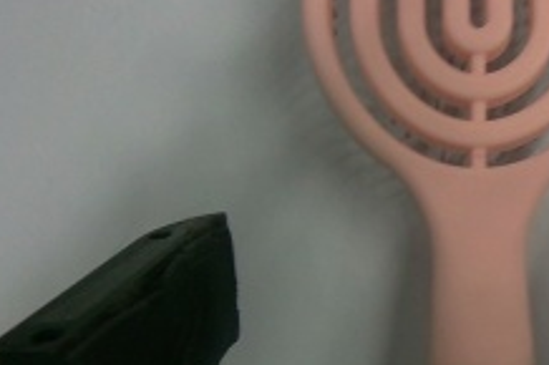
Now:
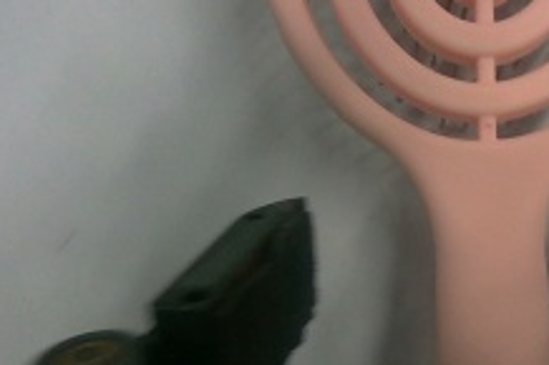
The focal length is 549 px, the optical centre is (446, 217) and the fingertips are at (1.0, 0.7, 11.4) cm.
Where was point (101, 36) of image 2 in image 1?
[162, 79]
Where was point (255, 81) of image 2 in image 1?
[287, 117]
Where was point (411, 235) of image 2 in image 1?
[417, 250]
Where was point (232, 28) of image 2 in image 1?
[272, 74]
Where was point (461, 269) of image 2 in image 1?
[452, 281]
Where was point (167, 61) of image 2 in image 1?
[215, 100]
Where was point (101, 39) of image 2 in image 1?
[162, 81]
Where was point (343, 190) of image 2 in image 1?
[359, 210]
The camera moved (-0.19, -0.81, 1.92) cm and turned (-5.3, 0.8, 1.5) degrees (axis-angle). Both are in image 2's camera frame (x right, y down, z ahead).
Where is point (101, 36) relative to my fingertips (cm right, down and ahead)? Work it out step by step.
Match in image 1: (162, 79)
Lens distortion: small
Corrected for the turn = (162, 79) rotated by (5.3, -0.8, -1.5) degrees = (140, 30)
Shift in x = 140 − 101 = 39 px
Pixels from centre = 140 − 446 = -306 px
Depth = (focal length × move right − pixels from centre × move ahead) ÷ shift = (549 × (-0.19) − (-306) × 1.92) ÷ 39 = (-104.31 − (-587.52)) ÷ 39 = 483.21 ÷ 39 = 12.4 cm
Right of the camera = (x − centre x) × depth ÷ focal length = (101 − 446) × 12.4 ÷ 549 = -7.8 cm
Down from the camera = (y − centre y) × depth ÷ focal length = (36 − 217) × 12.4 ÷ 549 = -4.1 cm
Offset = (right, down, depth) − fingertips = (-7.8, -4.1, 12.4) − (1.0, 0.7, 11.4) = (-8.8, -4.8, 1.0) cm
Between the fingers? no
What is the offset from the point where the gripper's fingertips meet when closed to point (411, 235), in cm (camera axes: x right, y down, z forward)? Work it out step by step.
Match in image 1: (417, 250)
Lens distortion: small
Corrected for the turn = (417, 250) rotated by (5.3, -0.8, -1.5) degrees = (410, 200)
Shift in y = 200 − 235 = -35 px
Pixels from centre = 200 − 217 = -17 px
Depth = (focal length × move down − pixels from centre × move ahead) ÷ shift = (549 × (-0.81) − (-17) × 1.92) ÷ (-35) = (-444.69 − (-32.64)) ÷ (-35) = -412.05 ÷ (-35) = 11.8 cm
Right of the camera = (x − centre x) × depth ÷ focal length = (411 − 446) × 11.8 ÷ 549 = -0.8 cm
Down from the camera = (y − centre y) × depth ÷ focal length = (235 − 217) × 11.8 ÷ 549 = 0.4 cm
Offset = (right, down, depth) − fingertips = (-0.8, 0.4, 11.8) − (1.0, 0.7, 11.4) = (-1.8, -0.3, 0.4) cm
Between the fingers? maybe
